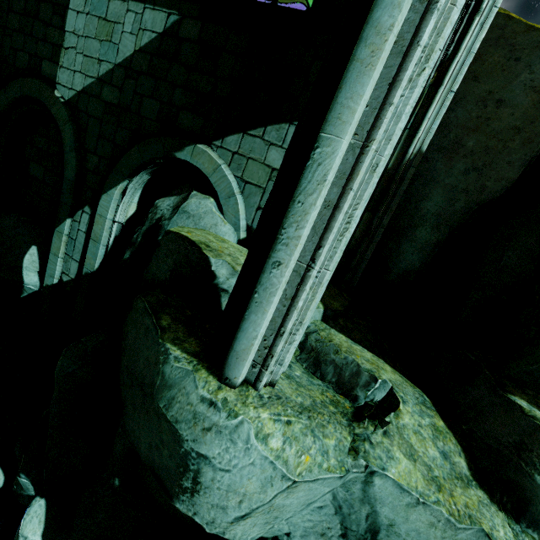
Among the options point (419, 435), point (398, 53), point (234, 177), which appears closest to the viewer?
point (398, 53)

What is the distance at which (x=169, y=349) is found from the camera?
251 cm

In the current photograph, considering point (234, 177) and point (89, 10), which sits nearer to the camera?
point (234, 177)

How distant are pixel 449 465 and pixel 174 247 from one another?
383 cm

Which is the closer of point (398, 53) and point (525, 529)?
point (398, 53)

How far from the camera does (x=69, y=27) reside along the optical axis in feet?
20.8

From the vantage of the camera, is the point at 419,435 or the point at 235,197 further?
the point at 235,197

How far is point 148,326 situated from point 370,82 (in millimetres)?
2879

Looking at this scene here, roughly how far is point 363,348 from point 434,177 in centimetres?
338

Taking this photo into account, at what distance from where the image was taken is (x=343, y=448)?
2135 mm

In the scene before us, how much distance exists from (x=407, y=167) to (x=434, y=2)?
3.02 meters

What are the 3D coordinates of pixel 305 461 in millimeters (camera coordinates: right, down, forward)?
(263, 1409, 1982)

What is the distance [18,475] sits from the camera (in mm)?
6121

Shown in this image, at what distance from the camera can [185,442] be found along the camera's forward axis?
82.7 inches

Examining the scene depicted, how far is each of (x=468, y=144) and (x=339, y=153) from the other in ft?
14.0

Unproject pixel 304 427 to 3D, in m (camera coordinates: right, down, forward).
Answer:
(0.27, 1.24, 2.12)

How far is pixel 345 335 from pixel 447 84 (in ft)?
13.0

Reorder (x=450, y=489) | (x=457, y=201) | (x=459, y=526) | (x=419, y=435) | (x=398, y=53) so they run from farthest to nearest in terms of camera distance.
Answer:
(x=457, y=201) > (x=419, y=435) > (x=450, y=489) > (x=459, y=526) > (x=398, y=53)

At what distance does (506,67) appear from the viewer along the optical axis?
4586 mm

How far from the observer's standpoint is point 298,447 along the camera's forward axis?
202 cm

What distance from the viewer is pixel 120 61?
5973 mm

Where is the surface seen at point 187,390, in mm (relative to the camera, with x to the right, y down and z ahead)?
(-683, 998, 2242)

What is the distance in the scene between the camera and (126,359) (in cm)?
305
